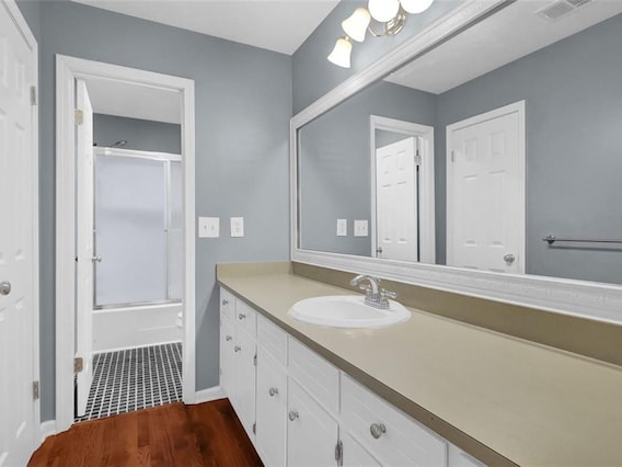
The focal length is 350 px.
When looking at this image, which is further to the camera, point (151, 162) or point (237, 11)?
point (151, 162)

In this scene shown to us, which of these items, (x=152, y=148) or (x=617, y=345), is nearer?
(x=617, y=345)

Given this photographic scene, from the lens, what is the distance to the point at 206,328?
7.69 ft

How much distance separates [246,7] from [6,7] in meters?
1.15

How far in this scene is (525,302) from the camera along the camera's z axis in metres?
1.01

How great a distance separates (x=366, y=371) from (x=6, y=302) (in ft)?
4.94

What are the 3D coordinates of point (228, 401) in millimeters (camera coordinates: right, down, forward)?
(-541, 1104, 2324)

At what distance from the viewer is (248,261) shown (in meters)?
2.46

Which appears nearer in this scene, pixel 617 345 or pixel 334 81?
pixel 617 345

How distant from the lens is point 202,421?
6.84ft

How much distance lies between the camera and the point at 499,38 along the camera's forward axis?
3.57 ft

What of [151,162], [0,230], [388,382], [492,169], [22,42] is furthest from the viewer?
[151,162]

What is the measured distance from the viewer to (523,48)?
3.34 feet

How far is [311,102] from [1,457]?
2.31 meters

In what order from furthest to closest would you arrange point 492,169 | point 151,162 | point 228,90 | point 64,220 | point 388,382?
point 151,162 → point 228,90 → point 64,220 → point 492,169 → point 388,382

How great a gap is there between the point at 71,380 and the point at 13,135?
1.36 meters

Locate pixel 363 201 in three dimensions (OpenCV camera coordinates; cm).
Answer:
(27, -17, 185)

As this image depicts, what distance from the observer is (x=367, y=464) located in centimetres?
81

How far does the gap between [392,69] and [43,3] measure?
1.95 metres

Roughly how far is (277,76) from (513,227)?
2075mm

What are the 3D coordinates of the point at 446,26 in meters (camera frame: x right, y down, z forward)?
(0.48, -0.74, 1.25)

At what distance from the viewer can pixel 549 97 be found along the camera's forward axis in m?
0.95

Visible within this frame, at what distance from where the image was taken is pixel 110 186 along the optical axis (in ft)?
12.4
